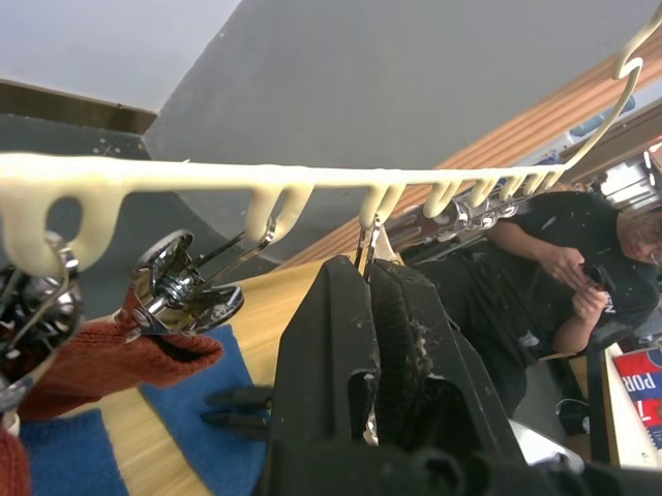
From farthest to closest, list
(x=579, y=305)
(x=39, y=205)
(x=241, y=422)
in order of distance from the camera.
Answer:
(x=579, y=305)
(x=241, y=422)
(x=39, y=205)

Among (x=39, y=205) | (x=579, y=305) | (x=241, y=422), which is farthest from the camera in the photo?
(x=579, y=305)

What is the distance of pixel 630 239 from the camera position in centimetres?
104.1

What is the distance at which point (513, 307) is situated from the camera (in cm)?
119.1

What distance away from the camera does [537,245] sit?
41.88 inches

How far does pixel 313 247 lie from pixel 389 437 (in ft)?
1.70

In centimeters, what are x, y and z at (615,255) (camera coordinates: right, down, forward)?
(76.7, 2.0, 106.7)

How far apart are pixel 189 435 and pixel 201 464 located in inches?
0.91

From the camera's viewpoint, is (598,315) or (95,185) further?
(598,315)

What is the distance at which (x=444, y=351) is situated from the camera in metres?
0.07

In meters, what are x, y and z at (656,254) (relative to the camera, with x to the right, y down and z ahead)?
(0.830, 0.017, 1.010)

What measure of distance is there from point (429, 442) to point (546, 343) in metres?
1.32

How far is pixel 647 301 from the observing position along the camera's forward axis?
108.0 centimetres

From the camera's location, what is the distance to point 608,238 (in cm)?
107.2

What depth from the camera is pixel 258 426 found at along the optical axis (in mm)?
323

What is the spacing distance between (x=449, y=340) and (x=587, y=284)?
1100 millimetres

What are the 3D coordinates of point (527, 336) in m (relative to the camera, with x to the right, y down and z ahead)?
(0.591, 0.264, 1.200)

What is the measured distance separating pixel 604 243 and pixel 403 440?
1.24 metres

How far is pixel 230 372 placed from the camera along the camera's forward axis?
1.165 ft

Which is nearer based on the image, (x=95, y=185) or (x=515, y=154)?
(x=95, y=185)

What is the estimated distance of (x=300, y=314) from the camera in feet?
0.24
